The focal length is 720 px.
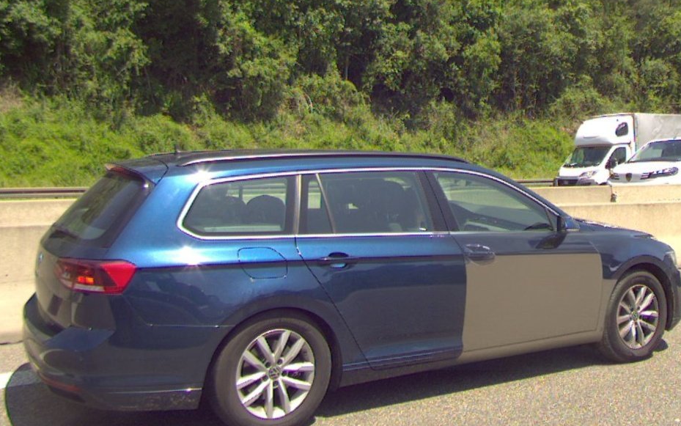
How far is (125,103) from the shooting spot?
35231 mm

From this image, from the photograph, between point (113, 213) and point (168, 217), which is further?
point (168, 217)

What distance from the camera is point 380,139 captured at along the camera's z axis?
38157mm

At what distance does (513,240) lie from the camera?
4.52m

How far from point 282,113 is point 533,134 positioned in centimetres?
1653

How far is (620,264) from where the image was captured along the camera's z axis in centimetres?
505

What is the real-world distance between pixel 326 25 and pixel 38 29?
15.0 meters

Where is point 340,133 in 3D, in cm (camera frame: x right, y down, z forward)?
(3, -400, 3766)

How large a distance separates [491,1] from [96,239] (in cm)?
4353

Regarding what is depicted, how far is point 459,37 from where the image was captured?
44254 millimetres

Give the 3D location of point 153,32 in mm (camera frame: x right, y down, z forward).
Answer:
(-9599, -8936, 37173)

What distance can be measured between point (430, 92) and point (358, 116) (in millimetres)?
9143

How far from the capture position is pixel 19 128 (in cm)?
3057

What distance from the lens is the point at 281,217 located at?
3.90m

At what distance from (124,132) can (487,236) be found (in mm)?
30576

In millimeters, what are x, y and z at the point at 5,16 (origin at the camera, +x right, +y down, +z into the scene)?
(-14533, -8253, 31765)

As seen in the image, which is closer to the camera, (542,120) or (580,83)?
(542,120)

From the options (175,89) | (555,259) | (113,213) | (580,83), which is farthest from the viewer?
(580,83)

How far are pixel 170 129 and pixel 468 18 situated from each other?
20736 mm

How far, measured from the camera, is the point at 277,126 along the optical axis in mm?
37250

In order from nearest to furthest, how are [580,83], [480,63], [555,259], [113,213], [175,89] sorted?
[113,213] → [555,259] → [175,89] → [480,63] → [580,83]

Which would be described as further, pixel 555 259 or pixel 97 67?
pixel 97 67

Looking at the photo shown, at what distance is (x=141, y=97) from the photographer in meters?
35.1
